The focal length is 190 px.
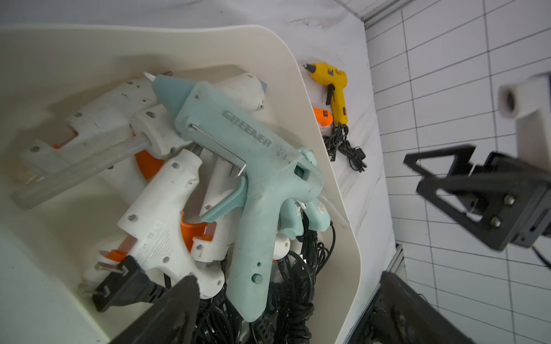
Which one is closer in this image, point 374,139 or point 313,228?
point 313,228

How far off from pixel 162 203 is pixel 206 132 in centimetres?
6.0

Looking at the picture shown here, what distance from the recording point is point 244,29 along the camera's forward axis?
18.2 centimetres

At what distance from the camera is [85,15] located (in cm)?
16.4

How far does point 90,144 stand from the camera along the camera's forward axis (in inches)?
5.50

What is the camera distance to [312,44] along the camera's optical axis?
40.0 cm

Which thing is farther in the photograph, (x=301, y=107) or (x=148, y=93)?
(x=301, y=107)

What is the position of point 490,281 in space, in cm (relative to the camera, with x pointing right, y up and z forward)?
(57.2, -28.2, 53.1)

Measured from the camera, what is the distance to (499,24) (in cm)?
44.5

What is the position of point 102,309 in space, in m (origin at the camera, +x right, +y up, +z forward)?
(-0.104, -0.074, 0.111)

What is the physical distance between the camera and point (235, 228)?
0.581 ft

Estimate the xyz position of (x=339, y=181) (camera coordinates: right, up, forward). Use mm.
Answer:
(130, -19, 445)

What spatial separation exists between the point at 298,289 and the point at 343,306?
0.077 metres

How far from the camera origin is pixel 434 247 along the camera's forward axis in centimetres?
61.3

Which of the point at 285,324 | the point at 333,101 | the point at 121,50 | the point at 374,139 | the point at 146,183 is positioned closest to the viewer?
the point at 121,50

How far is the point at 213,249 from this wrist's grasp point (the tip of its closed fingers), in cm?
9.2

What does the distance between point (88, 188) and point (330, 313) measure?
308mm

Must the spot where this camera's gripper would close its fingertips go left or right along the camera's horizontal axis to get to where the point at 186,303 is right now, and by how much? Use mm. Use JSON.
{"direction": "left", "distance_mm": 43}

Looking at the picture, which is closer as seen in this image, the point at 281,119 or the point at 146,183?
the point at 146,183

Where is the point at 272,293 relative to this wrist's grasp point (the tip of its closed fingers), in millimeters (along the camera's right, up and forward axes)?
(-13, -94, 149)

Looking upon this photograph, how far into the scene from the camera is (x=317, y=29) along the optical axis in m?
0.416

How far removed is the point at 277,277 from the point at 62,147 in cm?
25.9

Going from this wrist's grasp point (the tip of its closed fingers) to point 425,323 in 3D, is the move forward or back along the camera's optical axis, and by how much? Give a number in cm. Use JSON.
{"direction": "back", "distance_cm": 3.2}

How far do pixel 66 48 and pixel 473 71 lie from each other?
732 millimetres

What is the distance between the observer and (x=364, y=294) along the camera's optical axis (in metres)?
0.495

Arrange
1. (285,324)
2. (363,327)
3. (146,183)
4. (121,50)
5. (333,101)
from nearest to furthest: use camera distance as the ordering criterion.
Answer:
(121,50), (146,183), (285,324), (333,101), (363,327)

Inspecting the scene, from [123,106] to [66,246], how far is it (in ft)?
0.353
